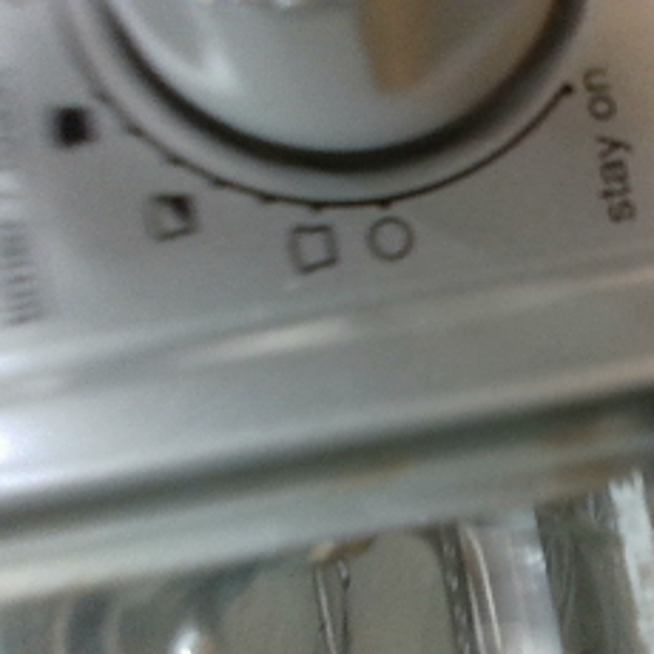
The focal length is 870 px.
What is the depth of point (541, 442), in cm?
7.0
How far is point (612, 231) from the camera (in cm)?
6.7
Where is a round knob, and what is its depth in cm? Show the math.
Location: (336, 78)
Opposite edges: (152, 76), (510, 76)
Span in the image = 510 - 152 = 358 px
Real span ≈ 2.7 cm
Distance from the camera = focal length × real span / span in the image = 870 × 2.7 / 358 = 6.6 cm
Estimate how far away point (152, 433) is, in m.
0.07
